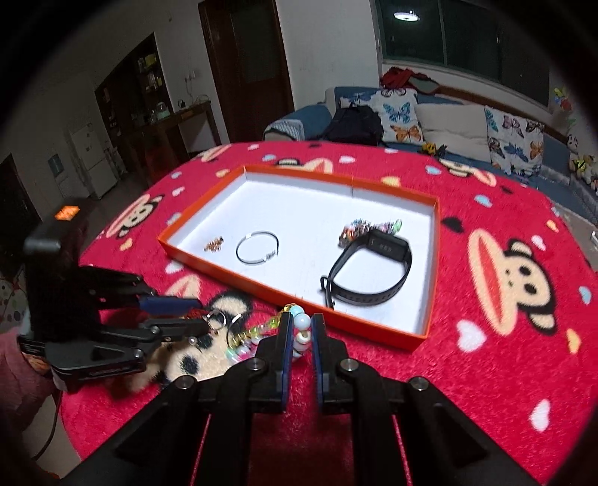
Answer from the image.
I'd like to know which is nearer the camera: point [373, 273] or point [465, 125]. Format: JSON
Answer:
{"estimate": "point [373, 273]"}
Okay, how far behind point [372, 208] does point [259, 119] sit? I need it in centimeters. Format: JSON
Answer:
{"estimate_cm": 185.1}
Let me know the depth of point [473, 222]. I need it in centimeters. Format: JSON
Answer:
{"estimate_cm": 23.9}
